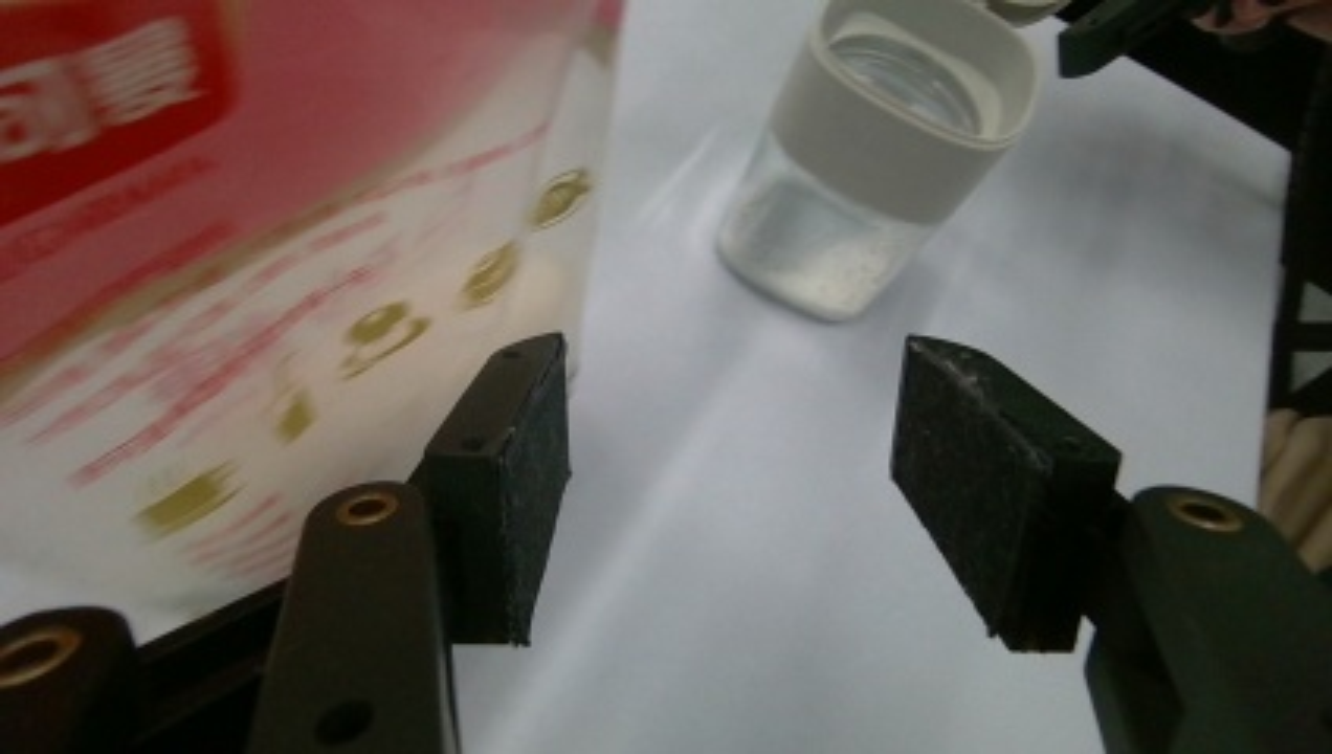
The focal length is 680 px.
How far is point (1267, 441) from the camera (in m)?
0.357
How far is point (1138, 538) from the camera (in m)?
0.063
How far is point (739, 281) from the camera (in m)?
0.285
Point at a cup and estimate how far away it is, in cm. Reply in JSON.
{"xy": [900, 149], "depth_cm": 20.3}
